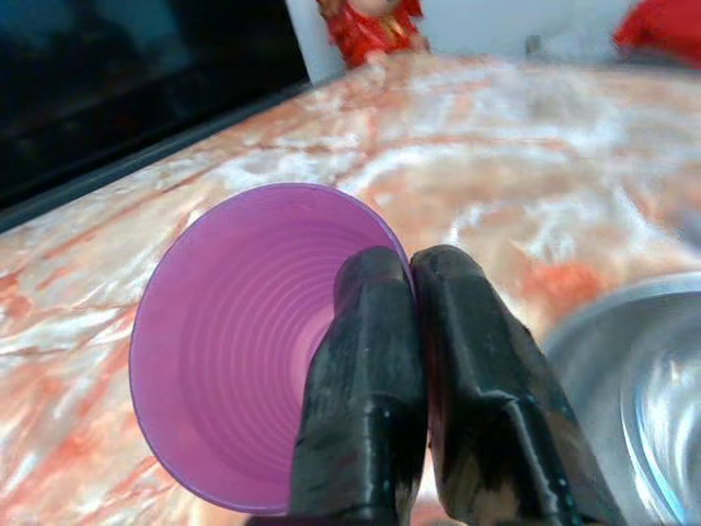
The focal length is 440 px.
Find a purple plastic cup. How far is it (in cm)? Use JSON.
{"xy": [234, 317], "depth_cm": 14.0}
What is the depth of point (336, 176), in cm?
45.2
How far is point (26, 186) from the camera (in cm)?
92.6
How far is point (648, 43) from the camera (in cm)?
87.7
